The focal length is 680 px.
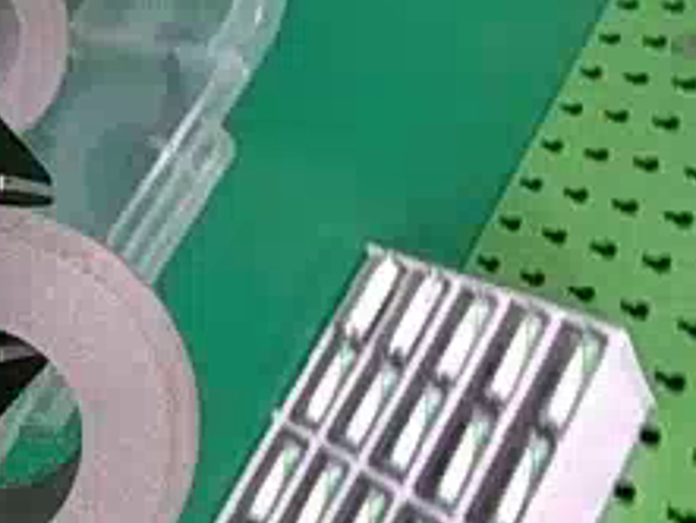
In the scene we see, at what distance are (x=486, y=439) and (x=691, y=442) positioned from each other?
0.20 meters

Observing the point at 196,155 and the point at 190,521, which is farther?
the point at 190,521

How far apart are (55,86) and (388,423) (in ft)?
1.07

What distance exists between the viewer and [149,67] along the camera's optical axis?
290 mm

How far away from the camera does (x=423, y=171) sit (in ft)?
2.04

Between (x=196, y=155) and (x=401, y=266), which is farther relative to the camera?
(x=401, y=266)

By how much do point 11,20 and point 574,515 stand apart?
0.47 meters

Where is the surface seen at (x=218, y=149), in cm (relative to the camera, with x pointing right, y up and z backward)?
(-5.3, 4.6, -27.7)

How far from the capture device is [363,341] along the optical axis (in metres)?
0.54

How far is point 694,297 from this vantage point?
1.958ft

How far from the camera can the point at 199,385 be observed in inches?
19.40

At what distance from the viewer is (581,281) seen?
0.65 metres

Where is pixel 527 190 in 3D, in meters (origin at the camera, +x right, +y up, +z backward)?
(0.189, 0.075, -0.727)

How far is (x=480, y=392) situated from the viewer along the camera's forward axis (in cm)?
49.0

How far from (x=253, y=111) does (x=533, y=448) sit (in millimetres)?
289

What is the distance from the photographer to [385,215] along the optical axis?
0.60 metres

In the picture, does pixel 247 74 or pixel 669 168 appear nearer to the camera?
pixel 247 74

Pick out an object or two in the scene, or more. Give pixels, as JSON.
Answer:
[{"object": "gray ring", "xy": [140, 404]}]
